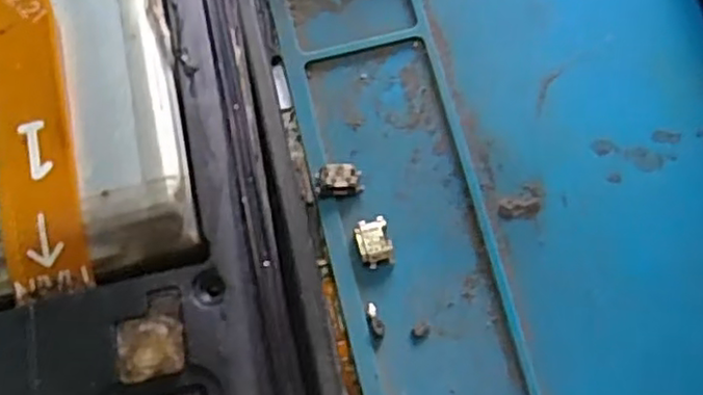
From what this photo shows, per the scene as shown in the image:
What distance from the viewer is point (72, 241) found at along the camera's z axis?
2.87 inches

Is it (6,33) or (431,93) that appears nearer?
(6,33)

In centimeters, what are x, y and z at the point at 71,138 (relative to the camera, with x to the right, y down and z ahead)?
(-3.1, -0.6, 7.7)

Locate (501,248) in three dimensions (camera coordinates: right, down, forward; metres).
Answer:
(0.030, 0.010, 0.141)

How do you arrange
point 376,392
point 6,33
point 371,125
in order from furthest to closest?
point 371,125 > point 376,392 > point 6,33

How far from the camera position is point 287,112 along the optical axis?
0.503ft

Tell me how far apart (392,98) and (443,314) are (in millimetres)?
48

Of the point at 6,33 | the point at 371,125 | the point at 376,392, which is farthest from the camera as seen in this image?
the point at 371,125

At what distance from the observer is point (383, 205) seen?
0.473 feet

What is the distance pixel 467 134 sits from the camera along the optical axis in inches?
5.85

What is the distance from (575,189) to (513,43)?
3.6 centimetres

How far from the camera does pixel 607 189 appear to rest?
0.145 meters

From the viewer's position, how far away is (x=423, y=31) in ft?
0.514

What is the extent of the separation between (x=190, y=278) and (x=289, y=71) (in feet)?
0.302

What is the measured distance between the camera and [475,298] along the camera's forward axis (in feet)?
0.455

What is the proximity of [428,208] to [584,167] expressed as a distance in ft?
0.112

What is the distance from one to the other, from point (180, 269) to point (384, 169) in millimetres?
81

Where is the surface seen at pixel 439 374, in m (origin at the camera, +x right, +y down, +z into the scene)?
(0.017, 0.034, 0.133)

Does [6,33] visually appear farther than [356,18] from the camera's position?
No

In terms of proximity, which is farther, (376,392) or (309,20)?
(309,20)

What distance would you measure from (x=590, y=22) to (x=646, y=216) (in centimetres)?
4.6

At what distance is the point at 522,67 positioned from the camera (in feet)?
0.505

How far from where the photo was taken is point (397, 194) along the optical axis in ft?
0.476
